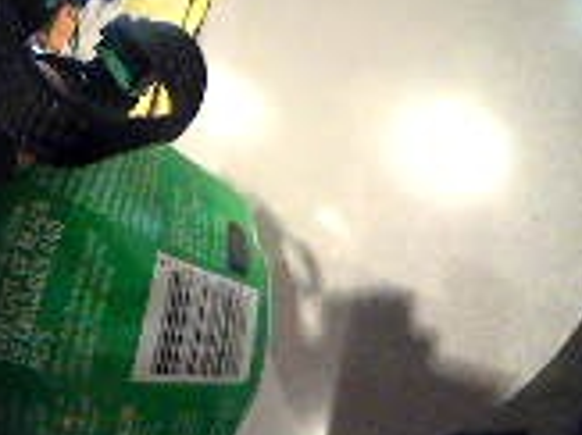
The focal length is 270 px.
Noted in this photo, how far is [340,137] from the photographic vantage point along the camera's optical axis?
0.13 metres

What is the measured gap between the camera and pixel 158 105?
0.623 ft

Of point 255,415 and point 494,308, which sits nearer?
point 494,308

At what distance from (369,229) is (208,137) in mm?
121

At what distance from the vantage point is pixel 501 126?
9.9 centimetres

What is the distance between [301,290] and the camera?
0.466ft

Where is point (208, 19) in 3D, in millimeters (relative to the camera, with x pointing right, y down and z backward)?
(-63, -161, -182)

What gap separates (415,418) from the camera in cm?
10.8

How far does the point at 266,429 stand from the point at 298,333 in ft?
0.26

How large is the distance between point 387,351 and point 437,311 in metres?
0.03

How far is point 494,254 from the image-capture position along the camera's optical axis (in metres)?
0.10

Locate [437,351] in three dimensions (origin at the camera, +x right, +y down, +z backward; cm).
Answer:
(7.0, 6.2, -10.9)

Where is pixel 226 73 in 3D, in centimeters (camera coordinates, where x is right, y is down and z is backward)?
(-4.3, -10.0, -16.9)

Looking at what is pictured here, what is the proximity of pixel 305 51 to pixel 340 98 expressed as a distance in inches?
1.56

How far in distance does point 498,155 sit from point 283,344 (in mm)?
146

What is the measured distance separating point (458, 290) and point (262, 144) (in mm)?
128

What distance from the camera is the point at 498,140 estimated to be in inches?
3.93

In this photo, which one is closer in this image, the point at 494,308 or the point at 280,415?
the point at 494,308

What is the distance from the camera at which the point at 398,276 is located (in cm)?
12.0

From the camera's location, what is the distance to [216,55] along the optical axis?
6.88 inches

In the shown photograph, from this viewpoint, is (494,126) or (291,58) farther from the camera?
(291,58)
